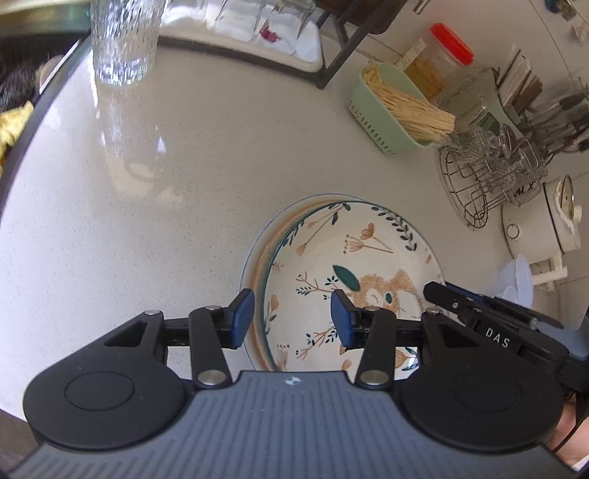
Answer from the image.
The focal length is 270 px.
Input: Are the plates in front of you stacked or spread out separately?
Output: Stacked
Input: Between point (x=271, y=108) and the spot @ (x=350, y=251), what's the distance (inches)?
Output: 7.2 inches
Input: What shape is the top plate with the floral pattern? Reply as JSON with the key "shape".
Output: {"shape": "round"}
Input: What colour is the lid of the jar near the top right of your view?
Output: Red
